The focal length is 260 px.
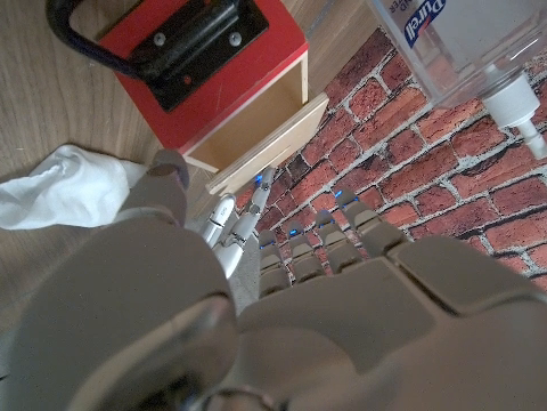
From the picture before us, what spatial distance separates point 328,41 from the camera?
0.432 metres

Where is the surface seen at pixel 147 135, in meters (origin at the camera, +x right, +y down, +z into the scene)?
(-0.152, -0.078, 0.321)

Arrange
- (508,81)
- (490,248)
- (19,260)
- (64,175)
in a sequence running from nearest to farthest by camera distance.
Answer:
(508,81)
(64,175)
(19,260)
(490,248)

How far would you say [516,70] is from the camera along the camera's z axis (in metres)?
0.199

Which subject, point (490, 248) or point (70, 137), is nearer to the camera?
point (70, 137)

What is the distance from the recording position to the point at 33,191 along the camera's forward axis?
24.2 cm

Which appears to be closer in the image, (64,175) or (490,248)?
(64,175)

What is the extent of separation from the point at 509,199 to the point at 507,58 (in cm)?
44.6

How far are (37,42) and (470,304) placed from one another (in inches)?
9.53

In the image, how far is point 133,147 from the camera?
1.061 ft

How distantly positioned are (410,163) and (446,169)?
0.075 metres

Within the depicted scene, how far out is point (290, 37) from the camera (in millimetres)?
166

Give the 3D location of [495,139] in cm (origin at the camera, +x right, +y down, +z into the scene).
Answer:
(43.2, -11.7, 47.2)

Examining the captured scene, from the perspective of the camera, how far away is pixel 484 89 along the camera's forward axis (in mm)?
210

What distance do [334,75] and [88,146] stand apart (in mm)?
527

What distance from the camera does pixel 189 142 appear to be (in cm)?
17.6

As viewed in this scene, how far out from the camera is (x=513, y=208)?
1.617 feet

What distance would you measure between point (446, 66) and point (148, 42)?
23.4 cm

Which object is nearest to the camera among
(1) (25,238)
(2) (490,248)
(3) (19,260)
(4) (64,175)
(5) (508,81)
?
(5) (508,81)

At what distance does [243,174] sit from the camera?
0.283 m

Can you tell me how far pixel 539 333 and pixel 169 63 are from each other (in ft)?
0.651

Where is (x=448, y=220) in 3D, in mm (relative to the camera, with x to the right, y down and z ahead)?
(418, 34, 582)

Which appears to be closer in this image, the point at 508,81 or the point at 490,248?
the point at 508,81
